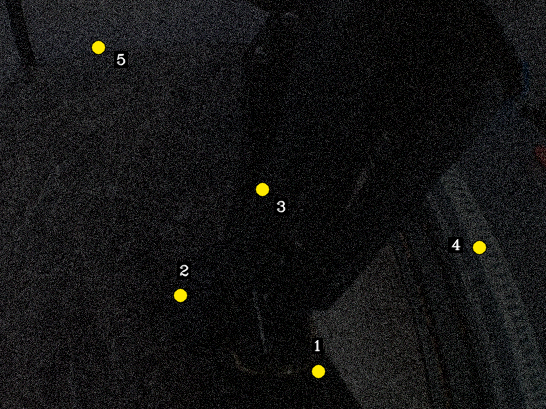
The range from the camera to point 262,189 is 5.6 cm.
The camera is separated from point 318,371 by 6.8 cm.
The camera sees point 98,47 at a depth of 56.4 cm.
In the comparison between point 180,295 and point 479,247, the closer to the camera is point 180,295.
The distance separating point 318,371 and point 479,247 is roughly 24.1 cm.
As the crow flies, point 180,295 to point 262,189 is 3.2 cm.
